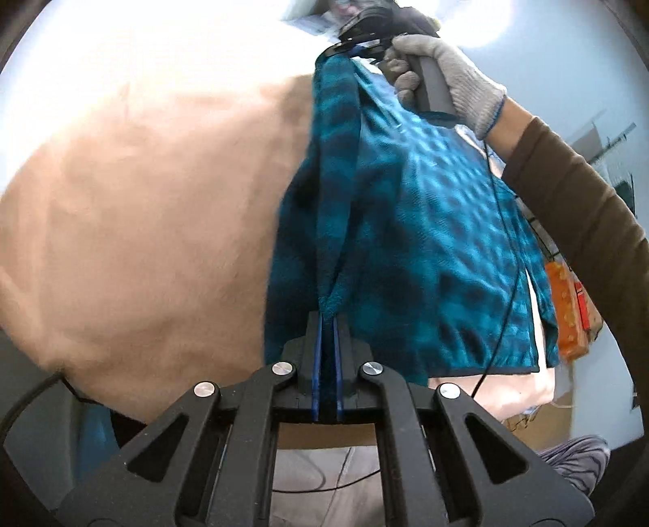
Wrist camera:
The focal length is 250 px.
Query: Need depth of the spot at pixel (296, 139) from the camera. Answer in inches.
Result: 8.8 inches
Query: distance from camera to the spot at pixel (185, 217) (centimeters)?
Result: 14.1 centimeters
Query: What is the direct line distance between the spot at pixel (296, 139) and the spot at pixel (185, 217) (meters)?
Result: 0.137 meters
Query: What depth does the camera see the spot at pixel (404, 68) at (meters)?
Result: 0.198 meters
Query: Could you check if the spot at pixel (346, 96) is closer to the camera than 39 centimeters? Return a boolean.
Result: true
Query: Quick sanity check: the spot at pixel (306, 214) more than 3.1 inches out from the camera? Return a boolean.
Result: true
